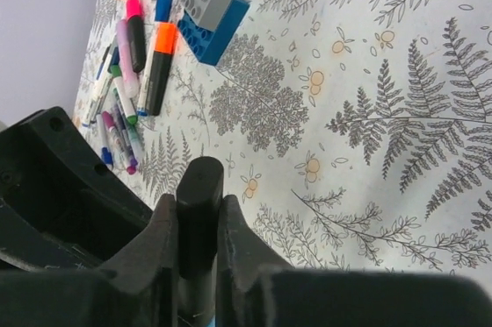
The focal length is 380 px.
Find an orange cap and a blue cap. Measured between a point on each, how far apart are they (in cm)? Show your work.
Orange cap: at (167, 29), depth ≈ 42.4 cm
Blue cap: at (164, 0), depth ≈ 44.0 cm
Offset across the image ≈ 4.0 cm
Depth offset = 44.0 - 42.4 = 1.6 cm
Straight-line distance = √(offset across the image² + depth offset²) = √(4.0² + 1.6²) = 4.3 cm
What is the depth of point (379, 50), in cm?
22.4
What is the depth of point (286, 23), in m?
0.29
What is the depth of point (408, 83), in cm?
20.8
